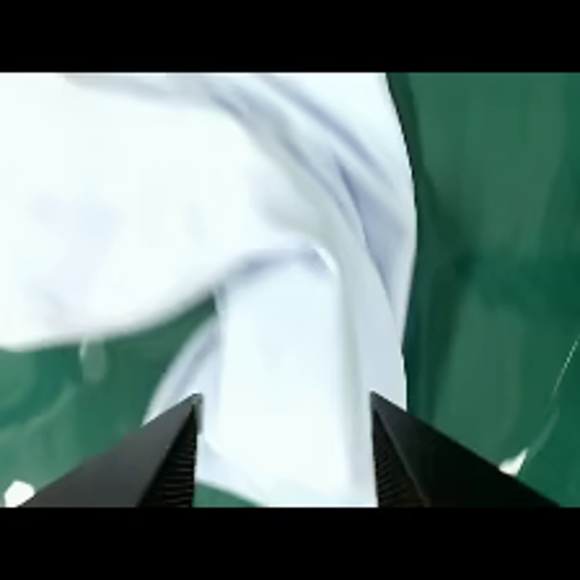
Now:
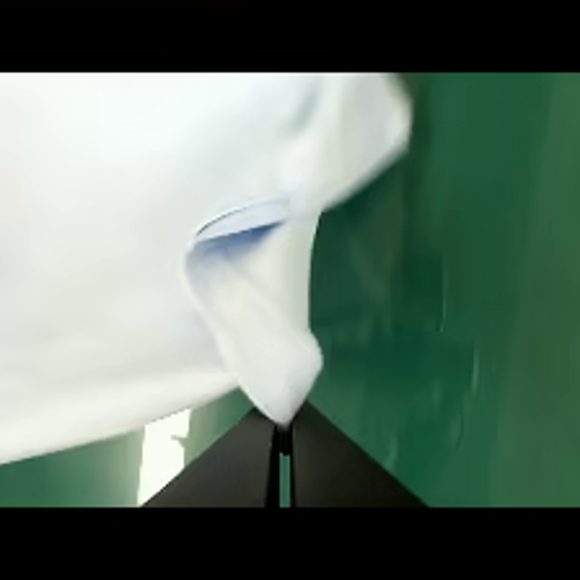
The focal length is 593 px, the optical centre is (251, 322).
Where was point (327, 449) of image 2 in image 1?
on the gripper
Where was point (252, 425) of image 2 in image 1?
on the gripper
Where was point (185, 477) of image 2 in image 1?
on the gripper
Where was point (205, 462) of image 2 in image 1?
on the gripper
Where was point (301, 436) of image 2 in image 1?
on the gripper
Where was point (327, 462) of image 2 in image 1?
on the gripper
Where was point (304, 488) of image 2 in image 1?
on the gripper
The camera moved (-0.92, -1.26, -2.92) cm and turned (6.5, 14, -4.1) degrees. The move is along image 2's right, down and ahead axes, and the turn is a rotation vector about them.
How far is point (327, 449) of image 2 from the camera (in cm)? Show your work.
In image 1: it moves with the camera, so can't triangulate
Depth ≈ 13.0 cm
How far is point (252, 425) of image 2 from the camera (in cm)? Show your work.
In image 1: it moves with the camera, so can't triangulate
Depth ≈ 14.2 cm
